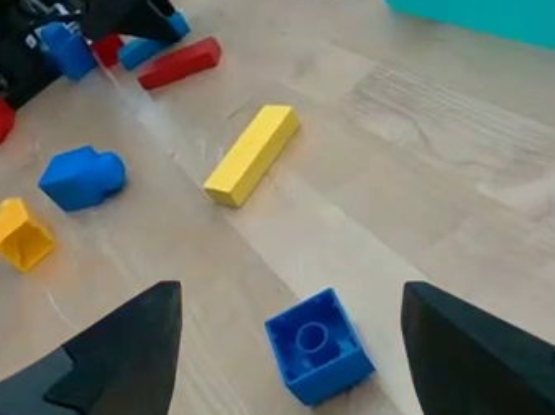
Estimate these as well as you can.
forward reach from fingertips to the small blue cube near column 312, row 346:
9 cm
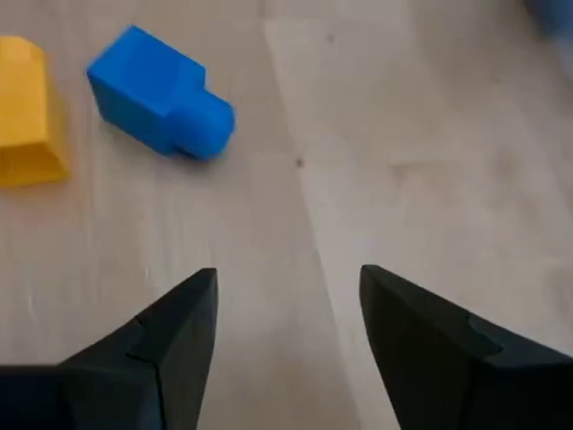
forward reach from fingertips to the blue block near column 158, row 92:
6 cm
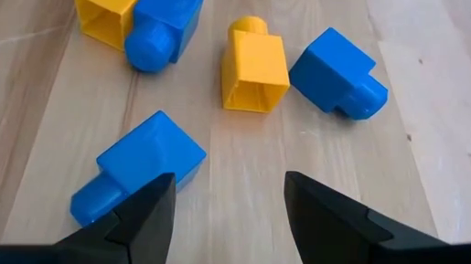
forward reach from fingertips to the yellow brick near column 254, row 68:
7 cm
